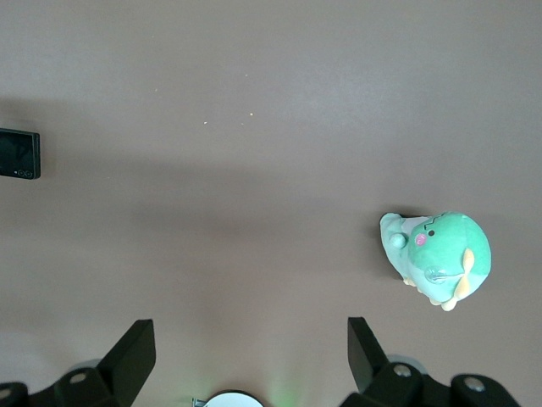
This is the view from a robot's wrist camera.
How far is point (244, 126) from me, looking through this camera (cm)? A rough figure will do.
56 cm.
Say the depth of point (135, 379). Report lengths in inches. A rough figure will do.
5 in.
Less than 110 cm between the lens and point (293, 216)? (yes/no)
Yes.
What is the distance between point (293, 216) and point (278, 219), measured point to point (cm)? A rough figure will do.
3 cm.
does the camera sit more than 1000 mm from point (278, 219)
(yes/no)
No.
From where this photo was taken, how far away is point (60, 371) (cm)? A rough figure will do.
70 cm.
